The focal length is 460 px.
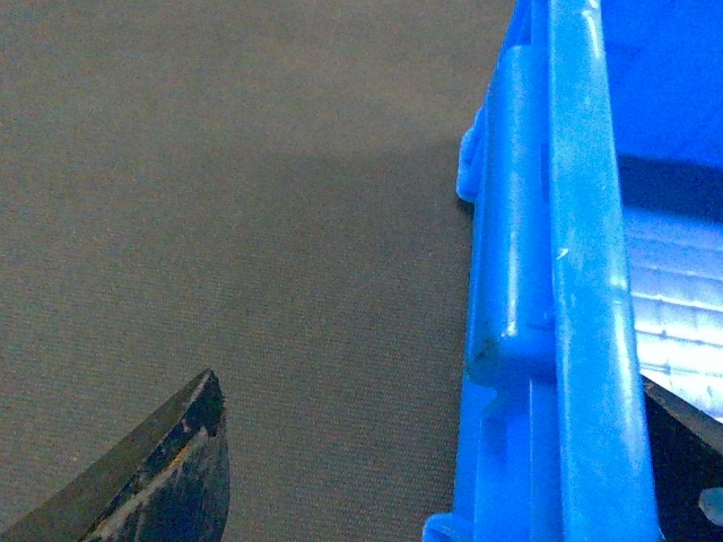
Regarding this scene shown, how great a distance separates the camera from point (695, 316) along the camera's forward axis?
26.8 cm

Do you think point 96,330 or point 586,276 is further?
point 96,330

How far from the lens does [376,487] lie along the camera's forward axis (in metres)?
0.222

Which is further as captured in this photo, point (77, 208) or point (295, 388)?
point (77, 208)

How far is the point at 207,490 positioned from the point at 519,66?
13.7cm

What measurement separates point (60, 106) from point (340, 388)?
0.294 m

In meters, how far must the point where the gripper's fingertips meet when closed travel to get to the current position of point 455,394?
0.152

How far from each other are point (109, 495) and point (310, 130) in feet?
0.981

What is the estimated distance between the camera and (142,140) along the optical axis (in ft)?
1.047

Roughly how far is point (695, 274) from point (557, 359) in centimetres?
26.1

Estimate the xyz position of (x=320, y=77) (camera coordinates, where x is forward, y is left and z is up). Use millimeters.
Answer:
(358, 40, 161)

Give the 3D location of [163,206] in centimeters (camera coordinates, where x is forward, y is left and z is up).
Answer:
(29.3, 13.4, 4.8)

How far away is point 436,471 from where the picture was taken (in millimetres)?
224

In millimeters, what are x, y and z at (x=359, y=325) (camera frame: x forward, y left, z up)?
(260, 7, -26)

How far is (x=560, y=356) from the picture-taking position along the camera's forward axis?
0.082m

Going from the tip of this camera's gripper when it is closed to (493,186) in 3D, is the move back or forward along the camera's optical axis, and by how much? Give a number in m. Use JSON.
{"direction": "forward", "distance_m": 0.022}

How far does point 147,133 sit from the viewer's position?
0.322 meters

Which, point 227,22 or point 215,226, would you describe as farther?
point 227,22

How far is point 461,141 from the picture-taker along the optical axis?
328 millimetres

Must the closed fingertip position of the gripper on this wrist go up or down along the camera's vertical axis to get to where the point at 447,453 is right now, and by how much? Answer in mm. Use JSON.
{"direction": "down", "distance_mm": 64}

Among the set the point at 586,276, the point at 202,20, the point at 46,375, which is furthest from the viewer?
the point at 202,20

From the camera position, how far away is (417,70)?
1.203 feet

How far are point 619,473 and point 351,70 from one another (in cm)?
35.8

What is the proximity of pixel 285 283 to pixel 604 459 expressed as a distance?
218 mm

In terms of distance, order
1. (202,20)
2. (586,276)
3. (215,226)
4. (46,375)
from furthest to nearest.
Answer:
(202,20)
(215,226)
(46,375)
(586,276)

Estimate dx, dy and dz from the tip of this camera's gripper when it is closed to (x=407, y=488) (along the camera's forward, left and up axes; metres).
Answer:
(0.121, -0.009, -0.079)

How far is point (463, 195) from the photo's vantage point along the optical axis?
11.35 inches
